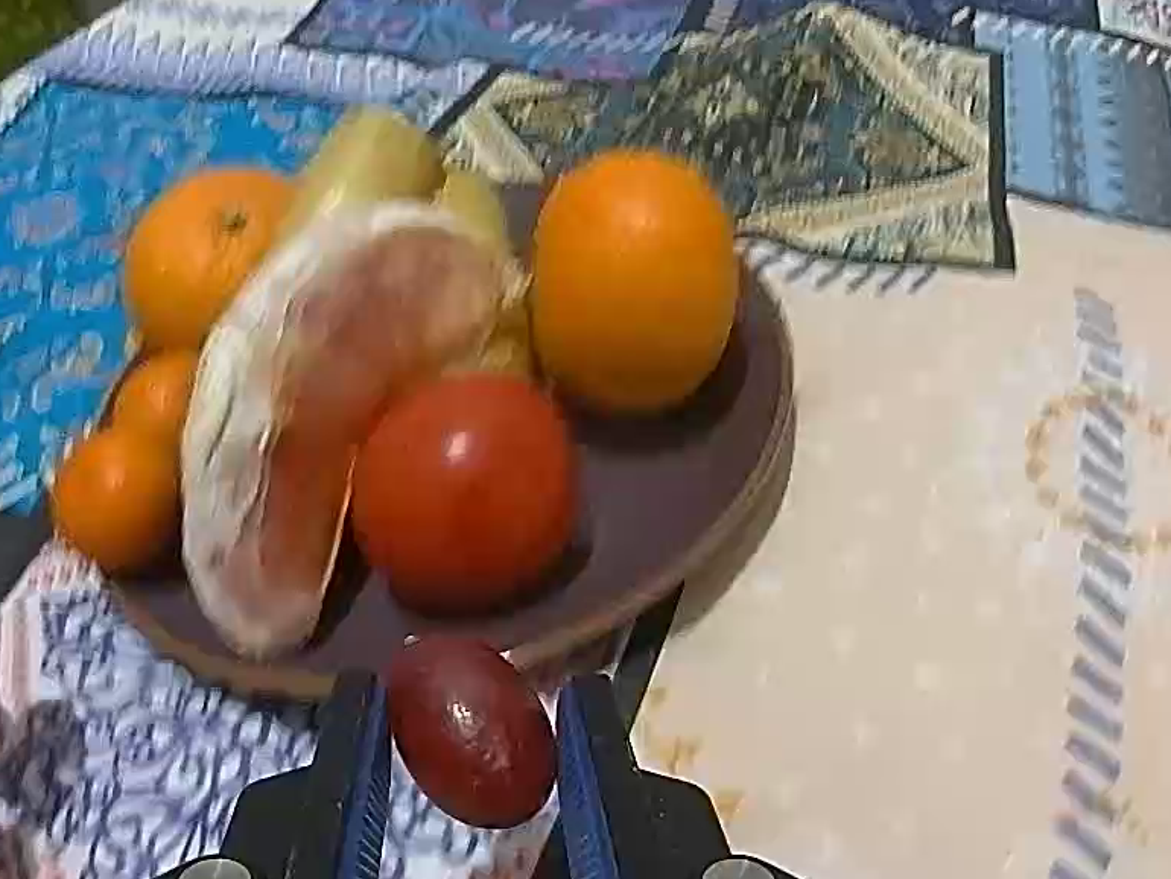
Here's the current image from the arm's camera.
In the real world, how wide is the red tomato at column 469, row 469 (cm)? Reply in plain English.
Answer:
4.7 cm or so.
Depth to the peeled pomelo wedge at column 376, row 297, please. (Unit: cm) Reply in plain English.
Answer:
Somewhere near 20.2 cm.
